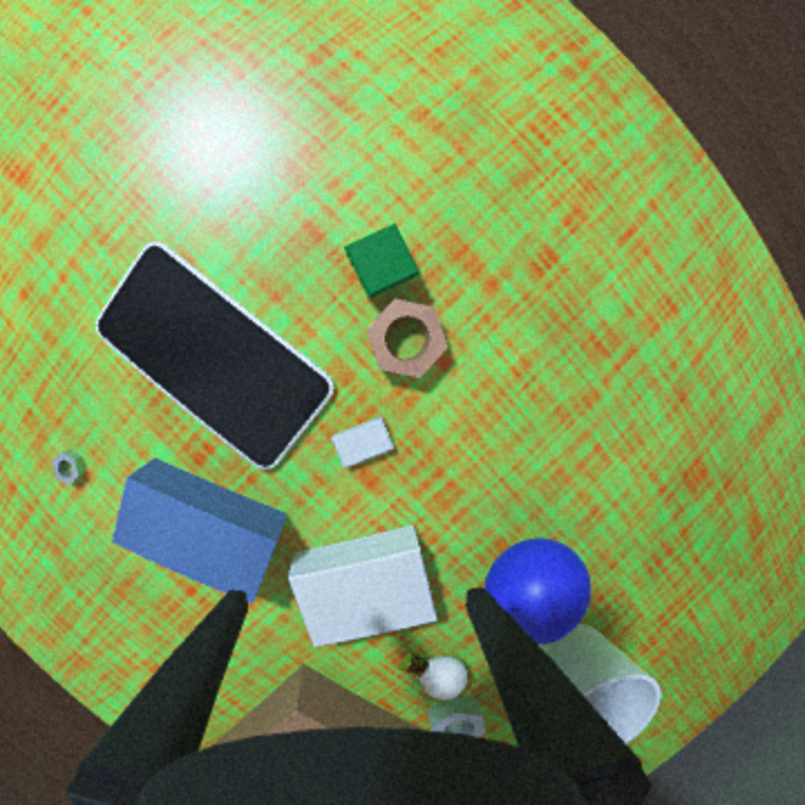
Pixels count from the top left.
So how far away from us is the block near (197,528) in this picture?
252 mm
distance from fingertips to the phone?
176 mm
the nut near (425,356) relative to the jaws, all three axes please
right by 38 mm; up by 68 mm; forward by 128 mm
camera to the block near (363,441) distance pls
276 mm
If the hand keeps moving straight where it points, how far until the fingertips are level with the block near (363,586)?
115 mm
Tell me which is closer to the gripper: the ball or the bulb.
the ball
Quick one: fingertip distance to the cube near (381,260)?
168 mm
